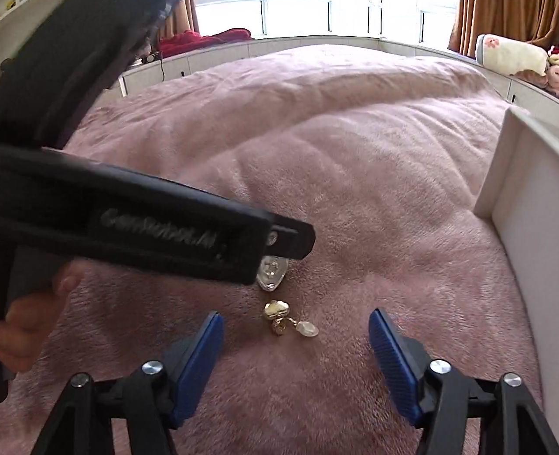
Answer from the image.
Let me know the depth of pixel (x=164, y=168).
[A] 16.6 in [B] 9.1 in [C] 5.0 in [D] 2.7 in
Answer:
[B]
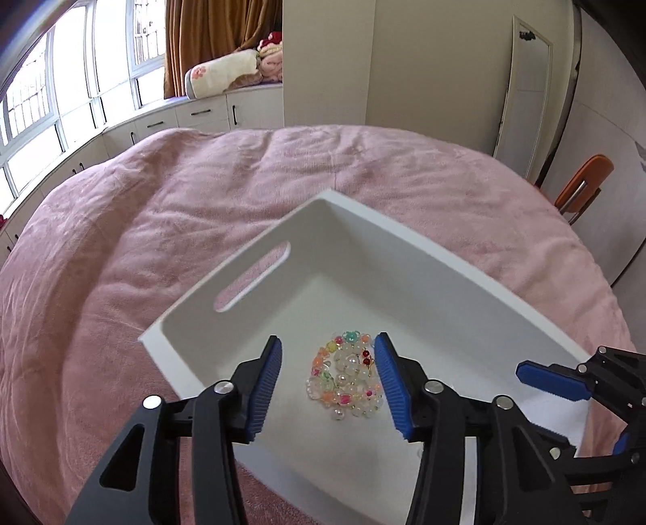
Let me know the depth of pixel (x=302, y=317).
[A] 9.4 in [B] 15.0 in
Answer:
[A]
